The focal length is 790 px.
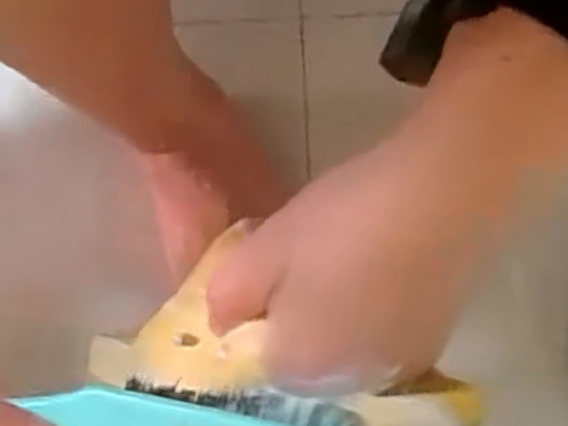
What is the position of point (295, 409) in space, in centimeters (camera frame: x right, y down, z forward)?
(0.4, 7.0, 28.7)

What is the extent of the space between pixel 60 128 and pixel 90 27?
0.30 meters

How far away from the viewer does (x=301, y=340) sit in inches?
10.79

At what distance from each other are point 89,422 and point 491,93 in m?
0.18

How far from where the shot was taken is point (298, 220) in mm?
285

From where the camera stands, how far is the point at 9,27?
0.30 meters

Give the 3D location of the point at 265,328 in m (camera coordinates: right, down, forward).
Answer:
(-0.007, 0.043, 0.294)

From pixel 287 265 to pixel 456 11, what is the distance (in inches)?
4.57

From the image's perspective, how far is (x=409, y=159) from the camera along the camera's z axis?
0.881 feet

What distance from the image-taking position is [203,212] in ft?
1.53

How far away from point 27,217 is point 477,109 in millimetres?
405

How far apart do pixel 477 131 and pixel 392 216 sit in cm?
3.9

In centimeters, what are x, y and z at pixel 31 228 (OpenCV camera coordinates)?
(-18.6, 1.1, 57.4)

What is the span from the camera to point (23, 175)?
580 millimetres

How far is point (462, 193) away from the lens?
25.2 centimetres

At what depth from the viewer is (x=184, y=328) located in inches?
13.91

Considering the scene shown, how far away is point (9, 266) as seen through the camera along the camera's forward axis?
55.8 centimetres

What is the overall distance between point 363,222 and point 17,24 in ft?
0.49
